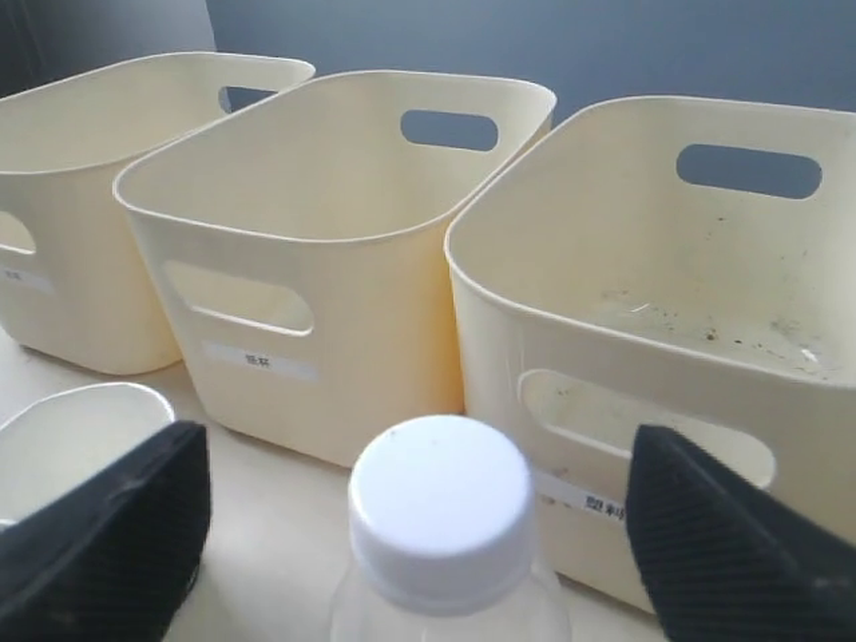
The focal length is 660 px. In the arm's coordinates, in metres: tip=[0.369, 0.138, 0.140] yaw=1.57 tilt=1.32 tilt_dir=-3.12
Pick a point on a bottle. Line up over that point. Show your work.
Bottle: pixel (447, 567)
Where the gripper would land: (429, 527)
Error right in the image ≈ 0.003 m
Error up in the image ≈ -0.007 m
Image right, in the arm's axes = (cos(yaw), sin(yaw)) = (cos(1.57), sin(1.57)) = (0.001, 1.000)
Image up, in the arm's axes = (-sin(yaw), cos(yaw)) = (-1.000, 0.001)
Move = error right × image right + error up × image up = 0.003 × (0.001, 1.000) + (-0.007) × (-1.000, 0.001) = (0.007, 0.003) m
New position = tip + move = (0.369, 0.138) + (0.007, 0.003) = (0.376, 0.141) m
Length of the move = √(0.007² + 0.003²) = 0.008 m
Already lined up (within 0.02 m)? 0.008 < 0.02, so yes
